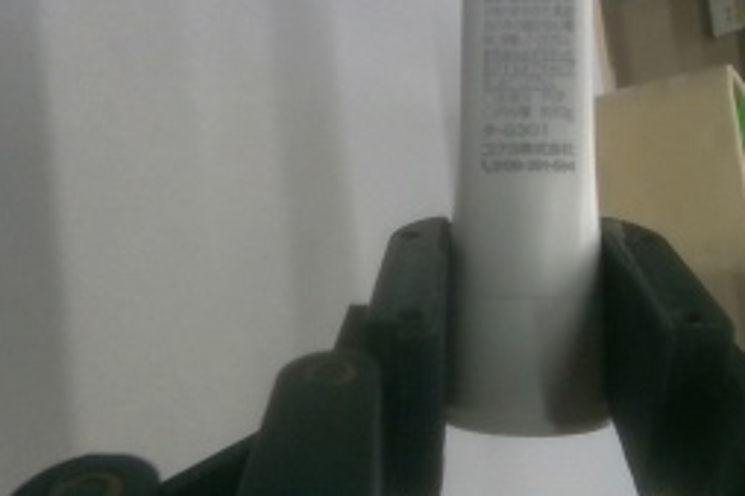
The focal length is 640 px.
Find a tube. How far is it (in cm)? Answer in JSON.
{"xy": [526, 95], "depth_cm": 8.0}
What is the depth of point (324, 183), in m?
0.20
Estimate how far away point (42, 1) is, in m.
0.14
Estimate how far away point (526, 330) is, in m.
0.08
